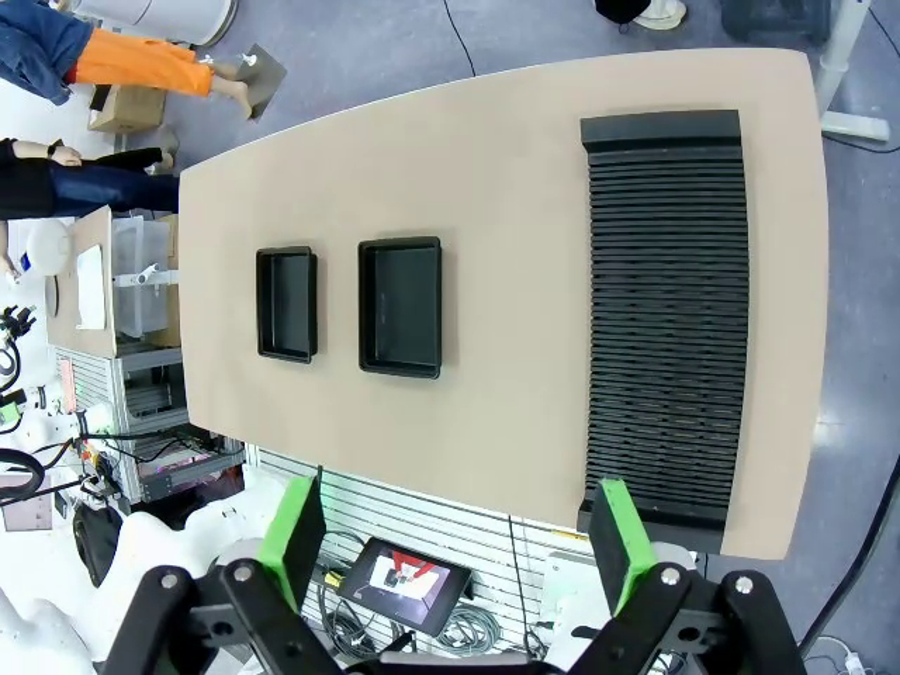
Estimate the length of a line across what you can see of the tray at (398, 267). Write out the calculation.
True size ~ 18.8 cm
Edge pixels: (400, 239), (400, 374)
Size in pixels = 374 - 239 = 135 px
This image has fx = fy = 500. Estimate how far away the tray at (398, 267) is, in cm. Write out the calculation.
Distance from the camera = focal length * true size / size in pixels = 500 * 18.8 / 135 = 69.6 cm
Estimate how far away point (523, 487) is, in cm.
65.6
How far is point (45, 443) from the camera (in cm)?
146.7
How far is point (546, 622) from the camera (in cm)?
79.6
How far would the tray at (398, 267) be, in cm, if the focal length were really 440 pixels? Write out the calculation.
Distance from the camera = focal length * true size / size in pixels = 440 * 18.8 / 135 = 61.3 cm
